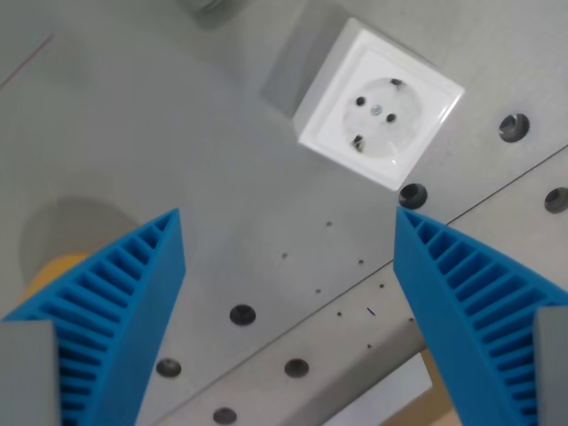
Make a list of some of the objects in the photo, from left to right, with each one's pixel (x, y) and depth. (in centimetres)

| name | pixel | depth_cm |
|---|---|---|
| orange round object | [56, 267] | 33.5 |
| white power socket | [373, 107] | 28.1 |

